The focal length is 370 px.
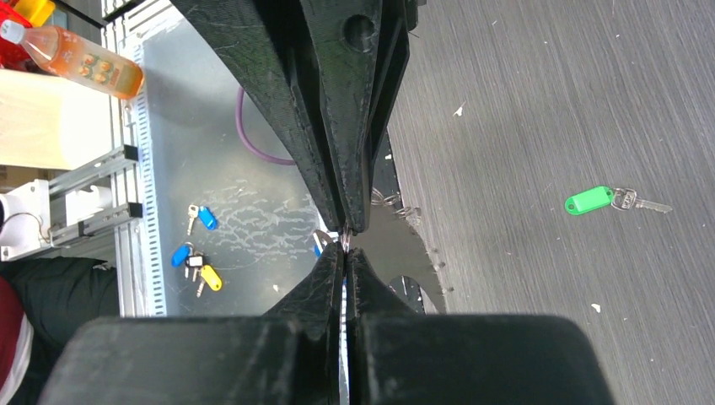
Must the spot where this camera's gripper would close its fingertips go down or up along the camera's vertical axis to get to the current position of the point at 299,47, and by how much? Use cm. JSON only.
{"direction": "up", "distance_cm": 6.3}

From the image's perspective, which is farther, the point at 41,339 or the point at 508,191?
the point at 41,339

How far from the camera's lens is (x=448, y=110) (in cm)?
48.3

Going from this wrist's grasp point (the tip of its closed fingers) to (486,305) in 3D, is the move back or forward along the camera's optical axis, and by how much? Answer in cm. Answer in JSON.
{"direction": "forward", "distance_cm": 29.5}

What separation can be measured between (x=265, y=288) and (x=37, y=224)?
55.0 centimetres

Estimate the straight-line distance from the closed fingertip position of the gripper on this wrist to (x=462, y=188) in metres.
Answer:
0.352

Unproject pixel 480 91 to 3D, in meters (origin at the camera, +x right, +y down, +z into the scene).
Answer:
(0.164, -0.149, 0.469)

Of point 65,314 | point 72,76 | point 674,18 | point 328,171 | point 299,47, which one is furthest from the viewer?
point 65,314

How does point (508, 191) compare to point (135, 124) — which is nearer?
point (508, 191)

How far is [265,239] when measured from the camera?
0.579 m

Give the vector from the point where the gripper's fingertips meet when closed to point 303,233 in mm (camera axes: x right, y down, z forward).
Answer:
(-72, 22, 403)

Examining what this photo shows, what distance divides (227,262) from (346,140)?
1.780 ft

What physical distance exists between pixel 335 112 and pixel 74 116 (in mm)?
1726

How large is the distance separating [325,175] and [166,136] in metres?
0.671

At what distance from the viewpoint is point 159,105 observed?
705mm

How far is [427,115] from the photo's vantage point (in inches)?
19.45

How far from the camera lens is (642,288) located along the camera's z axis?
38.4cm

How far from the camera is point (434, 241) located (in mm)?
476

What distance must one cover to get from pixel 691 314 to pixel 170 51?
882mm

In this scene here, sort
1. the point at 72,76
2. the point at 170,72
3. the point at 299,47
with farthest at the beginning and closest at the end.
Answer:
1. the point at 170,72
2. the point at 72,76
3. the point at 299,47

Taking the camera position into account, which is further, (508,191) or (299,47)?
(508,191)

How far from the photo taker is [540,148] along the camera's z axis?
43.5cm

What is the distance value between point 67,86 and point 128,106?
3.386ft

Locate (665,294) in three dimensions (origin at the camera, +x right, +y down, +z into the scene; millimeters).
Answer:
(326, 92, 376)

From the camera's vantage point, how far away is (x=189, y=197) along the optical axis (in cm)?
65.1

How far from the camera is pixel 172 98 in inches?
27.28

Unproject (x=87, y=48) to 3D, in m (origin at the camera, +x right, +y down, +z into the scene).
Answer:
(-0.458, -0.273, 0.621)
